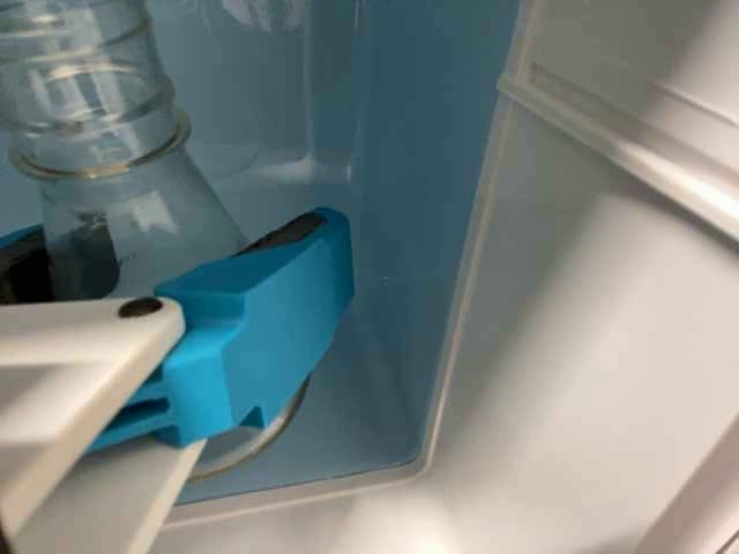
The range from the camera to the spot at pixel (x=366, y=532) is 18.4 centimeters.
